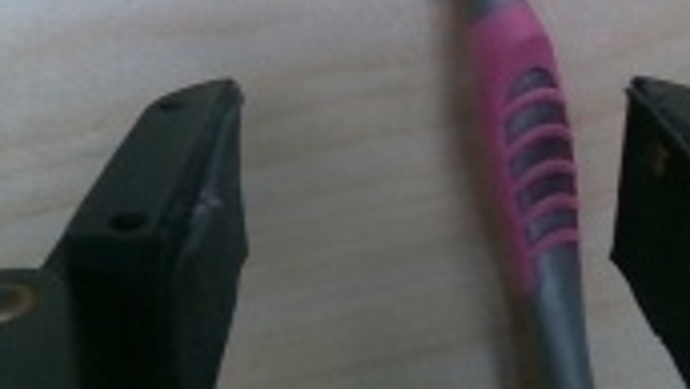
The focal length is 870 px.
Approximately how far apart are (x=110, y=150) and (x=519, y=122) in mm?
55

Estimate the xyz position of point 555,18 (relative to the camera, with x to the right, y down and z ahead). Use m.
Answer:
(0.031, -0.026, 0.125)

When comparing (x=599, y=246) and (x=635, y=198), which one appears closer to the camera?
(x=635, y=198)

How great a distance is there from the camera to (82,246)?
72 mm

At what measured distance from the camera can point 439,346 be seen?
13.1cm

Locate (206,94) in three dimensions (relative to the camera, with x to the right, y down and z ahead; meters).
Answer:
(-0.017, -0.012, 0.107)

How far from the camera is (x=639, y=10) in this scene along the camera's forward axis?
4.99 inches

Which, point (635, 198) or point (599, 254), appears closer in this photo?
point (635, 198)

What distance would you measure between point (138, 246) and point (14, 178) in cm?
5.4

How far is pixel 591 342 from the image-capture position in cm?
13.5

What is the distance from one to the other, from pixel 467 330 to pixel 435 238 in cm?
1.5

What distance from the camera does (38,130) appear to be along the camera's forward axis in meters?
0.117

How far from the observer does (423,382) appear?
0.131 metres

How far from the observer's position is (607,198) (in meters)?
0.131

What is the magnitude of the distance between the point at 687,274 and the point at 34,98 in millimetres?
83

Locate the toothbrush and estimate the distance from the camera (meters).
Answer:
(523, 134), 0.114 meters

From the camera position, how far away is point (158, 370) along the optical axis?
0.074m
